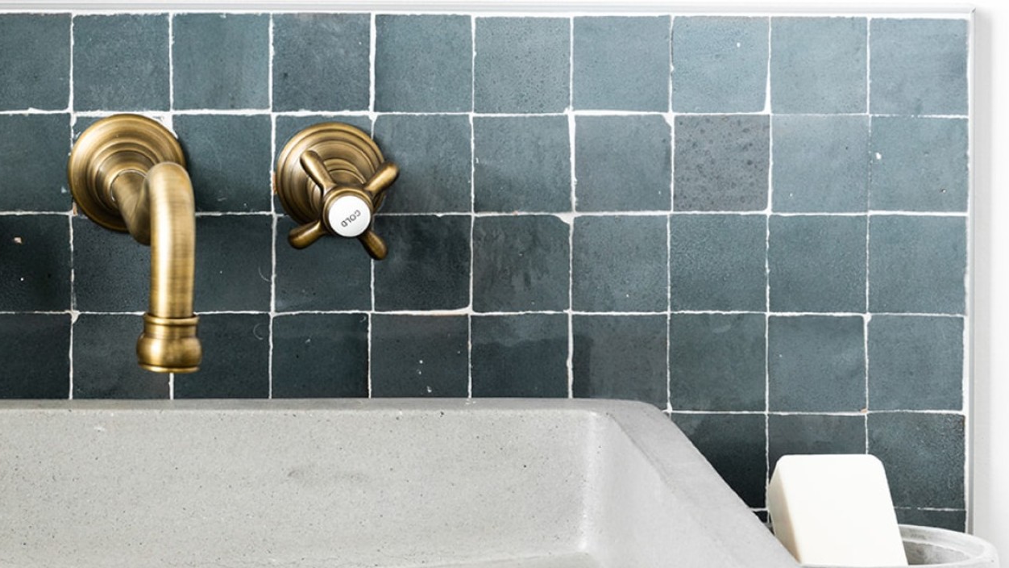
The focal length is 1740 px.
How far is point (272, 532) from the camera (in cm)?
85.7
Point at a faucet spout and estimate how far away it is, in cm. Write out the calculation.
Location: (152, 216)
Opposite edges: (114, 116), (188, 372)
Size in the image = sqrt((188 - 114)**2 + (372 - 116)**2) = 266 px
True size ~ 12.5 cm
Depth = focal length * true size / size in the image = 1740 * 12.5 / 266 = 81.8 cm
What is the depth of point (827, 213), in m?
0.968
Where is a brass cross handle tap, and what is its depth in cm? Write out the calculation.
Location: (333, 185)
Opposite edges: (313, 126), (372, 256)
Size in the image = sqrt((372 - 313)**2 + (256 - 126)**2) = 143 px
True size ~ 7.6 cm
Depth = focal length * true size / size in the image = 1740 * 7.6 / 143 = 92.5 cm
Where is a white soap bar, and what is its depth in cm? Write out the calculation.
Location: (835, 511)
Opposite edges: (773, 475), (906, 557)
Size in the image = sqrt((906 - 773)**2 + (557 - 475)**2) = 156 px
True size ~ 7.2 cm
Depth = focal length * true size / size in the image = 1740 * 7.2 / 156 = 80.3 cm
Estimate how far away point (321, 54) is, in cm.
95.5
